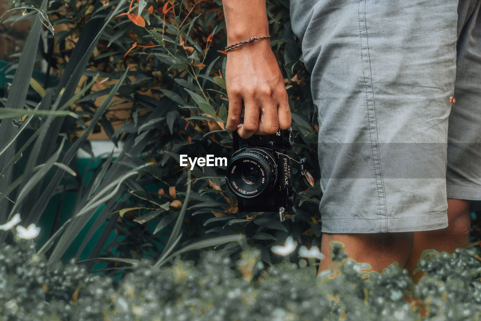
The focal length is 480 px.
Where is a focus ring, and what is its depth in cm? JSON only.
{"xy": [249, 165], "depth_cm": 60.7}
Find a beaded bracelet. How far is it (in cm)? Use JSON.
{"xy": [244, 42], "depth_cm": 56.3}
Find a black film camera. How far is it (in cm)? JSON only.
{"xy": [264, 172], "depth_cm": 59.6}
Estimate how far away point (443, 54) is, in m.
0.523
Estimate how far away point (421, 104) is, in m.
0.521
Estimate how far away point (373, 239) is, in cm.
54.7
